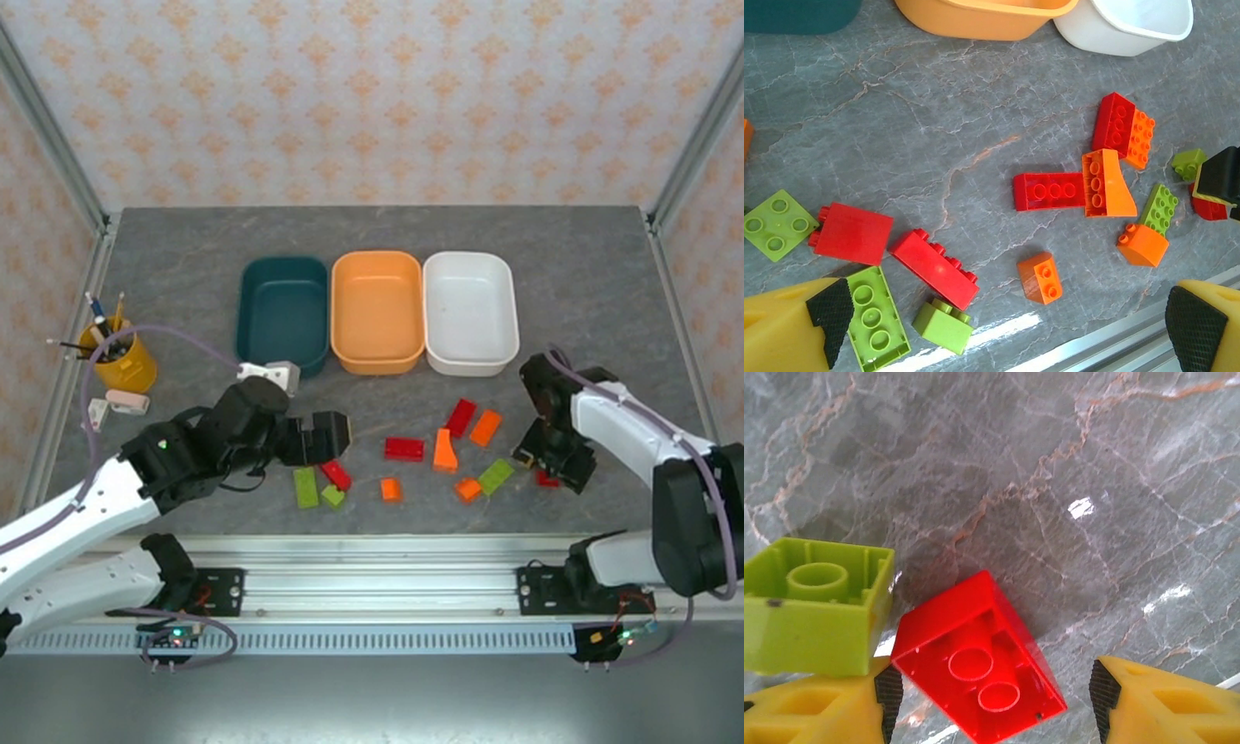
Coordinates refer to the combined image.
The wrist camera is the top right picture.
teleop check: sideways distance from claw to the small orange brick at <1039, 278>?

Right by 24 mm

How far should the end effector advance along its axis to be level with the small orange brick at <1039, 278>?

Around 127 mm

